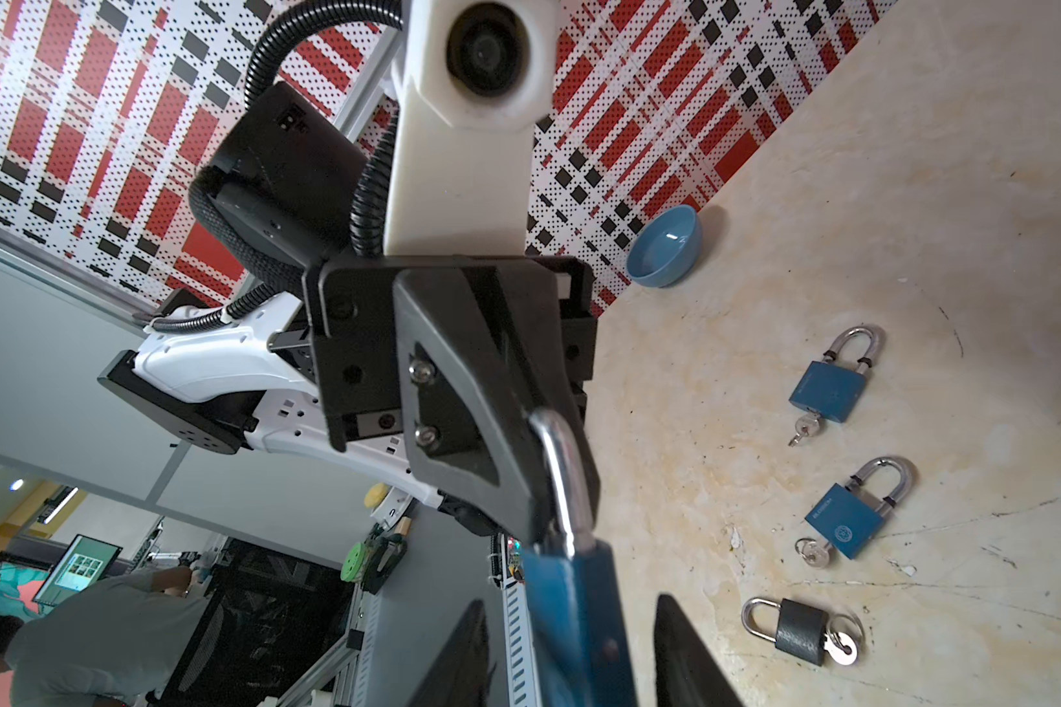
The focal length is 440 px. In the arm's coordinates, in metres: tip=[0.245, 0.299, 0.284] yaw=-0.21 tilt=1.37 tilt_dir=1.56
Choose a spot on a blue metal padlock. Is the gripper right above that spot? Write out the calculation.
Blue metal padlock: pixel (842, 519)
Going straight down, the gripper lands at: (559, 628)
Error right in the picture ~ 0.025 m
Error up in the picture ~ 0.122 m
Picture right, in the arm's axes = (cos(yaw), sin(yaw)) = (cos(-0.21), sin(-0.21)) = (0.978, -0.208)
Picture up, in the arm's axes = (-sin(yaw), cos(yaw)) = (0.208, 0.978)
Move = error right * picture right + error up * picture up = 0.025 * (0.978, -0.208) + 0.122 * (0.208, 0.978) = (0.050, 0.114) m
New position = tip + move = (0.245, 0.299) + (0.050, 0.114) = (0.295, 0.413) m
Length of the move = sqrt(0.050**2 + 0.114**2) = 0.124 m
Lined up (within 0.02 m)? 0.124 >= 0.02, so no
